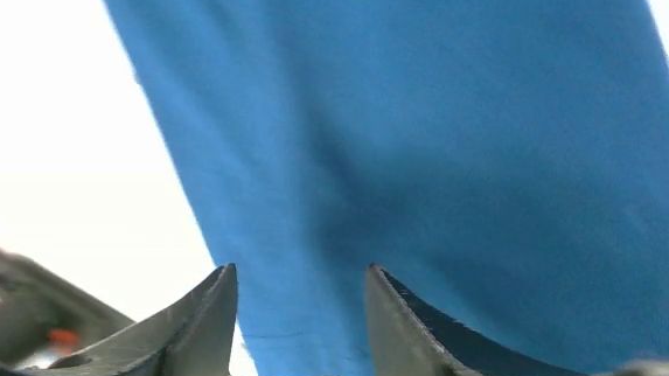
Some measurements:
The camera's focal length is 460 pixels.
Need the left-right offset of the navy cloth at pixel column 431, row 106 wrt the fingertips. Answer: 40 millimetres to the right.
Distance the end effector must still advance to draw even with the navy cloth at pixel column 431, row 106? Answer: 34 millimetres.
